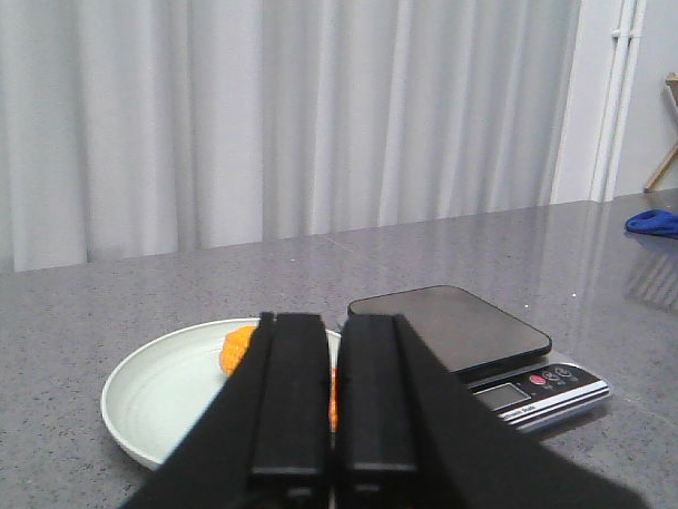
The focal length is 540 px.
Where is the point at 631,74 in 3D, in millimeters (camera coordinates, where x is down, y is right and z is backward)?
(-381, 618, -1147)

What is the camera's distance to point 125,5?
2.087 feet

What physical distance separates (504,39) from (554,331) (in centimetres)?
60.6

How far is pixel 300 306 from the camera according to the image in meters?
0.60

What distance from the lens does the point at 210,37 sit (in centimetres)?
69.5

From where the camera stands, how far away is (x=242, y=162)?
771mm

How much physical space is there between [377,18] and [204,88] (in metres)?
0.30

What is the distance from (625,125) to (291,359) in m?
1.30

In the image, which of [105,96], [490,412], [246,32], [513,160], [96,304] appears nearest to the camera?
[490,412]

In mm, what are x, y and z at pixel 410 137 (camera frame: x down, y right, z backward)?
(-198, 120, -914)

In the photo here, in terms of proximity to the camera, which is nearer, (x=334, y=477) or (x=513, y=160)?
(x=334, y=477)

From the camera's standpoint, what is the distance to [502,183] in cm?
105.4

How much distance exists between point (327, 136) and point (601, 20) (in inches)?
26.17

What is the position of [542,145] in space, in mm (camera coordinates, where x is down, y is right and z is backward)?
(-219, 408, -1090)

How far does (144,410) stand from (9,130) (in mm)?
396

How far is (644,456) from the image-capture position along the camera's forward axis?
1.267ft

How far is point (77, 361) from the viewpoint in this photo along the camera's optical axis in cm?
47.4

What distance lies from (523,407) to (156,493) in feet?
1.24

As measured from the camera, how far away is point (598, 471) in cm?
37.0

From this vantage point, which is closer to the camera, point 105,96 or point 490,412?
point 490,412

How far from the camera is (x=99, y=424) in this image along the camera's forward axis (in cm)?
39.4

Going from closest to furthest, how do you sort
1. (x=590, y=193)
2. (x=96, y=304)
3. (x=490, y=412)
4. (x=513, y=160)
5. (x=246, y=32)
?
1. (x=490, y=412)
2. (x=96, y=304)
3. (x=246, y=32)
4. (x=513, y=160)
5. (x=590, y=193)

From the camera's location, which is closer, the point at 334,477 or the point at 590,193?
the point at 334,477
